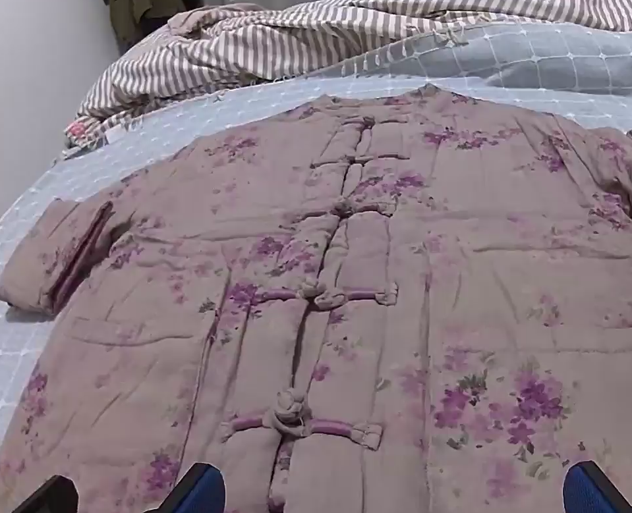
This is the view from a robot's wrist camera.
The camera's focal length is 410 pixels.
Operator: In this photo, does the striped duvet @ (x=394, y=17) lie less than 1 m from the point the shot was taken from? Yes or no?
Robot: Yes
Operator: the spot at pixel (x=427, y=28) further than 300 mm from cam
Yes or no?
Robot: Yes
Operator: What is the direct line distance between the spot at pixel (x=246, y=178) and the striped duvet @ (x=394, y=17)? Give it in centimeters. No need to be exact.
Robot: 57 cm
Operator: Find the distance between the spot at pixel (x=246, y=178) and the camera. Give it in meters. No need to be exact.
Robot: 0.46 m
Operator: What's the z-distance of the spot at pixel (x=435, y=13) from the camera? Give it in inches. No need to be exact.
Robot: 31 in
